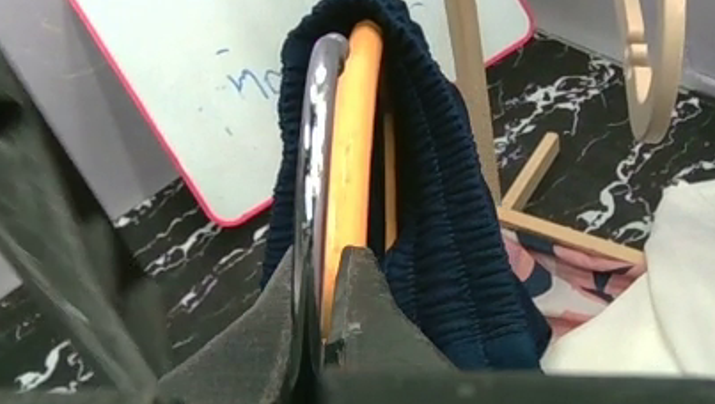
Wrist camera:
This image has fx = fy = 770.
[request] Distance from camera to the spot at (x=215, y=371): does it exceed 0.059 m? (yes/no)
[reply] yes
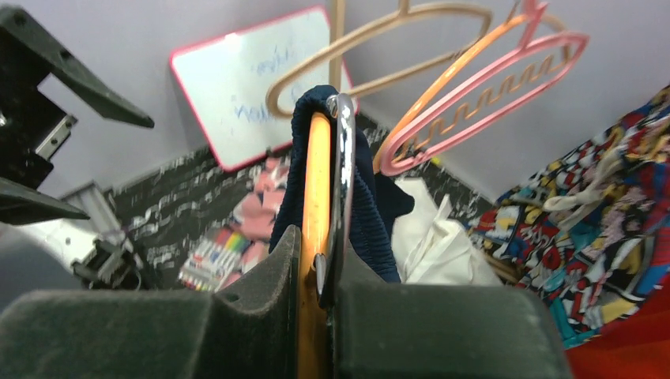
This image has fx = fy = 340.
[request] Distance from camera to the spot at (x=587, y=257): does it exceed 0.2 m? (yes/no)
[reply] yes
